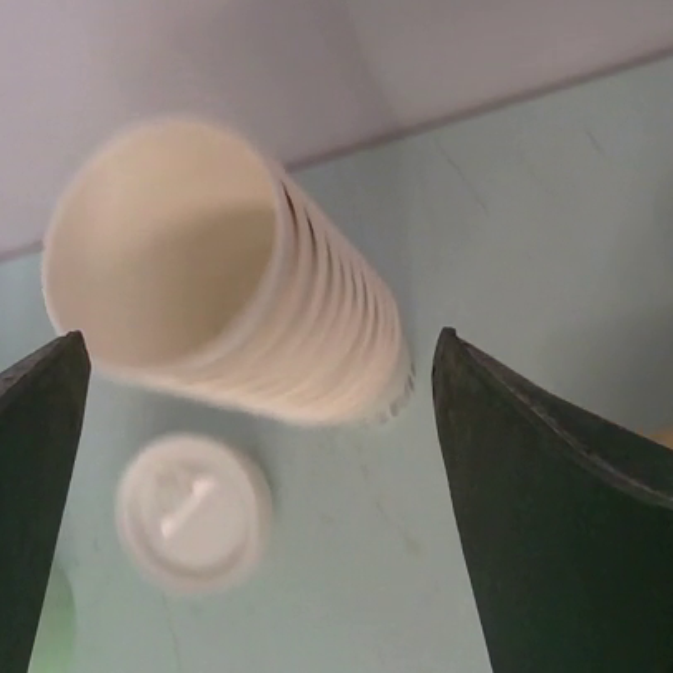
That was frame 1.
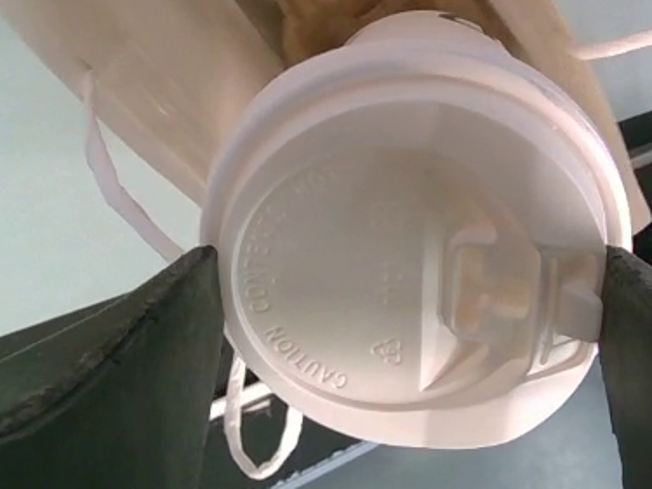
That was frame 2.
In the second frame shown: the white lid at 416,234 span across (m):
0.083
